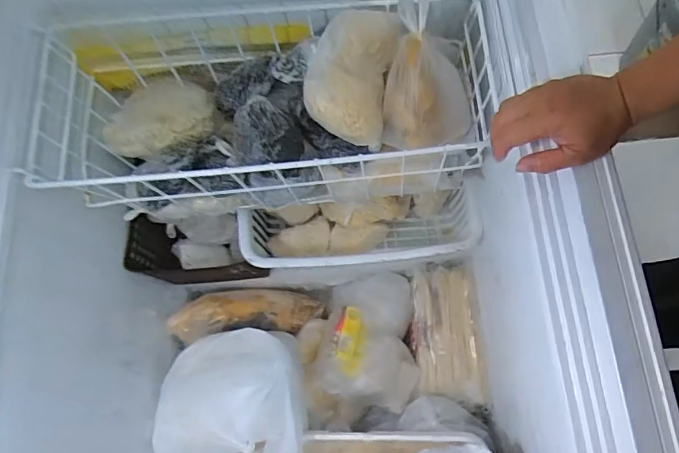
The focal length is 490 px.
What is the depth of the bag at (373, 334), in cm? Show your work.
Edges: (390, 273), (390, 411)
Physical size ≈ 24.2 cm
Size in the image = 411 - 273 = 138 px
Depth = focal length * physical size / size in the image = 490 * 24.2 / 138 = 85.9 cm
